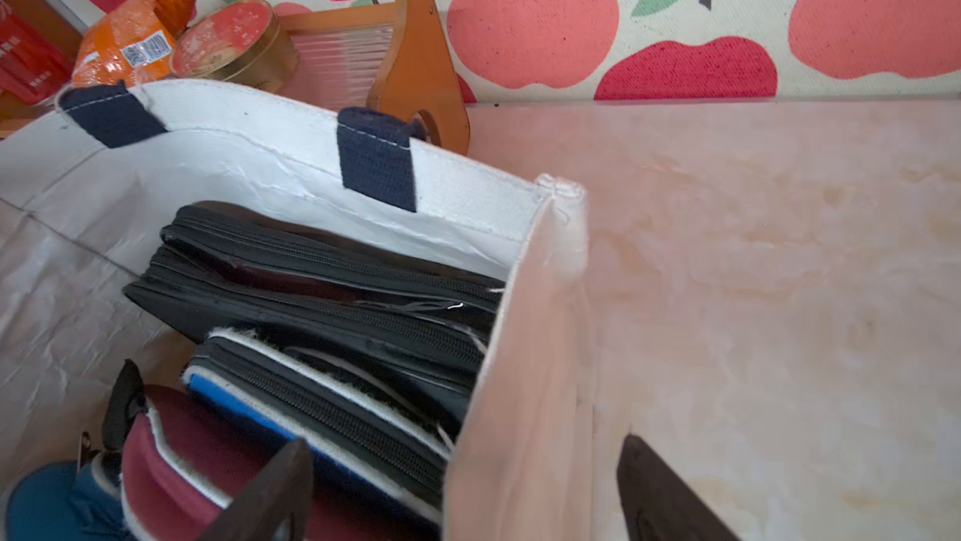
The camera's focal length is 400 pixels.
Do you need to move left to be aligned with the blue case @ 36,531?
[A] No
[B] Yes
B
The bag @ 12,325: nearer than 0.2 m to the end effector's fingertips?
[A] No
[B] Yes
A
in my own camera frame should I move up or down so I'm pointing straight at the blue case @ 36,531
[A] down
[B] up
A
How far away does the blue case @ 36,531 sit from the point where this was shot?
[A] 0.18 m
[B] 0.29 m
A
